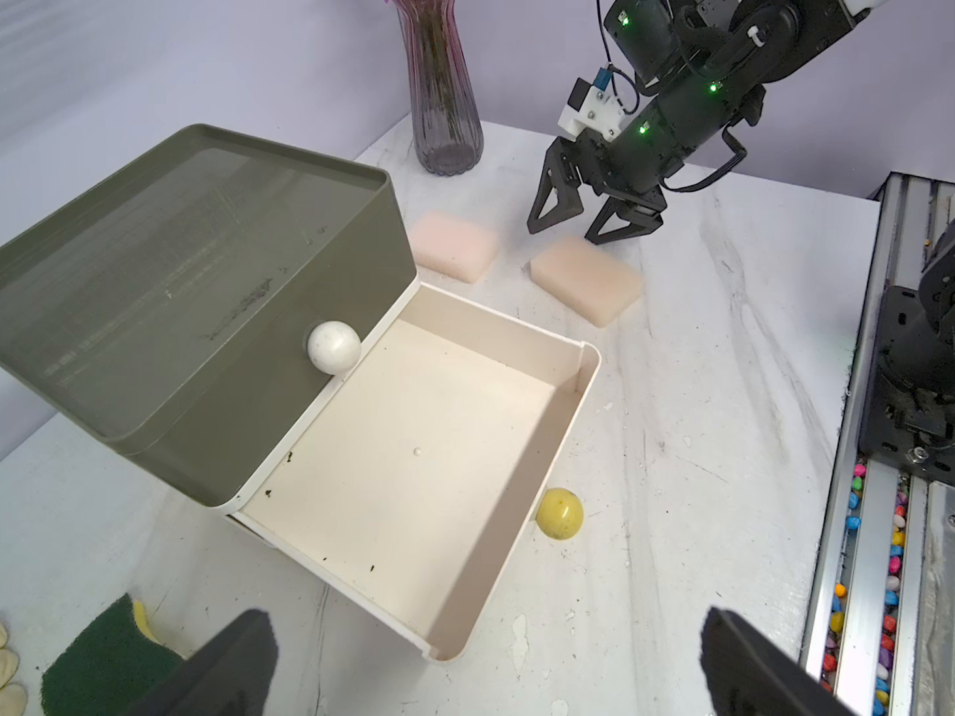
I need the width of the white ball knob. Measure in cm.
roughly 2.9 cm
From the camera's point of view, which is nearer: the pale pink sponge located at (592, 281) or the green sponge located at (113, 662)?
the green sponge
